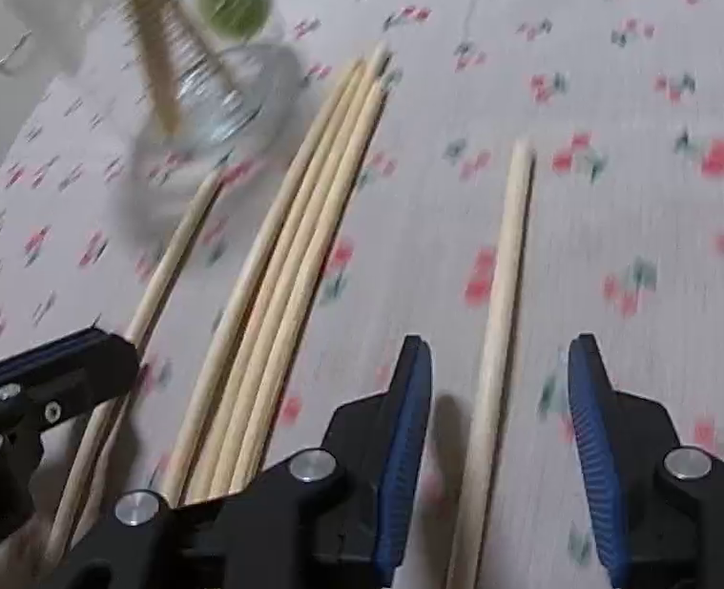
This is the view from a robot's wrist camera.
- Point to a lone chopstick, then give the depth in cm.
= (498, 318), 14.1 centimeters
